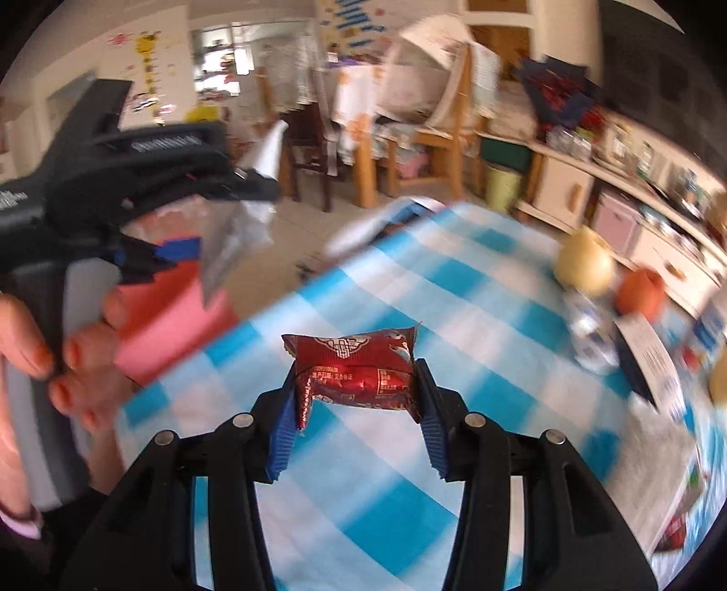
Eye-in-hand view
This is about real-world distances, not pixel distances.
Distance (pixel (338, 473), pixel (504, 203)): 1.554 meters
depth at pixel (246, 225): 0.141 meters
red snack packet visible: yes
